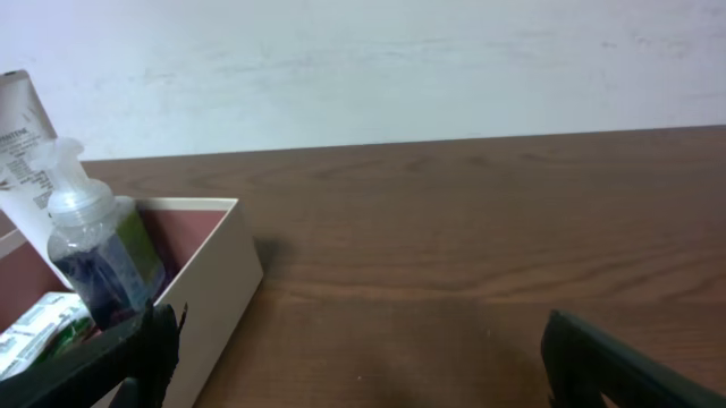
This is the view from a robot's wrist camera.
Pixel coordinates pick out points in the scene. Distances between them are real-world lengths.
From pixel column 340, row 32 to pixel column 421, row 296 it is three hundred ninety-four millimetres.
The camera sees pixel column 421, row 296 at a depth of three hundred twenty-four millimetres.
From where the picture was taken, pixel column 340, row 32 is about five hundred twenty-eight millimetres away.
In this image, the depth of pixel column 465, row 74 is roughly five hundred thirty-nine millimetres.
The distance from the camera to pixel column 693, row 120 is five hundred thirty-nine millimetres.
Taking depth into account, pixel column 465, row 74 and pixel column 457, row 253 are three hundred one millimetres apart.
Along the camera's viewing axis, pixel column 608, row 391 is seventy-one millimetres out.
